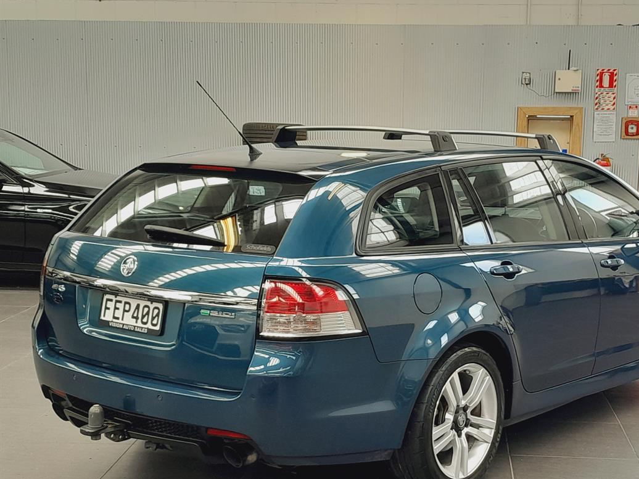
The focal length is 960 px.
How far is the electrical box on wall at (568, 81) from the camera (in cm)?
1011.7
